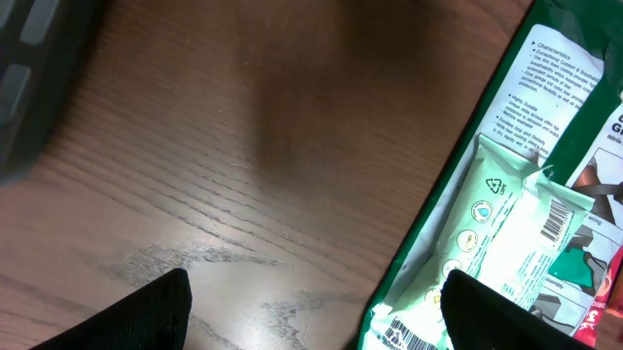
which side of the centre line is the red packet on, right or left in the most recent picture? right
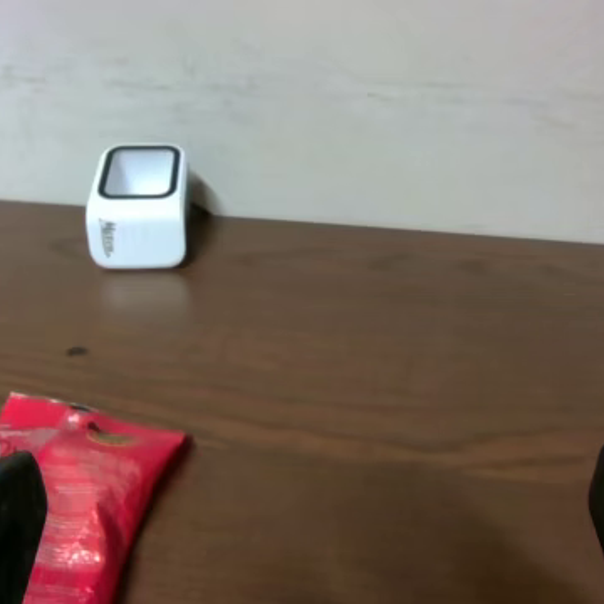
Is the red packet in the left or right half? left
